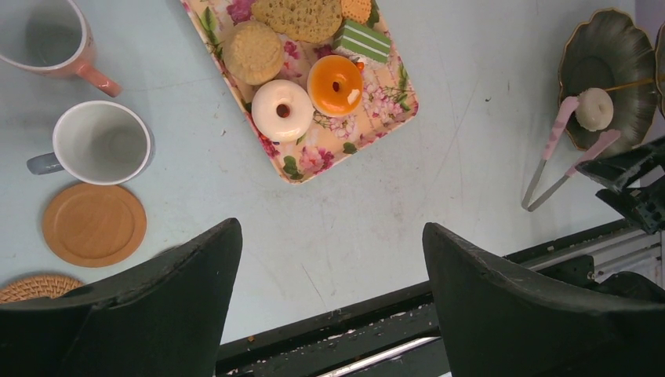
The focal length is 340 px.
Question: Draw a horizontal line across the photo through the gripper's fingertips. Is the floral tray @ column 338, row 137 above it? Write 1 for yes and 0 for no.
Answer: 1.

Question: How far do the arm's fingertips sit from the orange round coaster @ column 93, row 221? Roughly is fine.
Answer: Distance is 31 cm.

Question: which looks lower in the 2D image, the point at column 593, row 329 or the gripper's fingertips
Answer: In the 2D image, the point at column 593, row 329 appears lower than the gripper's fingertips.

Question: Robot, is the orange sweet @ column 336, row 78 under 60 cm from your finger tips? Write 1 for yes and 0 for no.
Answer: 1

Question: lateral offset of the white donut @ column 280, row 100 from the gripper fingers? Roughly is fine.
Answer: Just about 6 cm to the left.

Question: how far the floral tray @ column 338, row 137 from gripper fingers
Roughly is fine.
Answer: Looks like 29 cm.

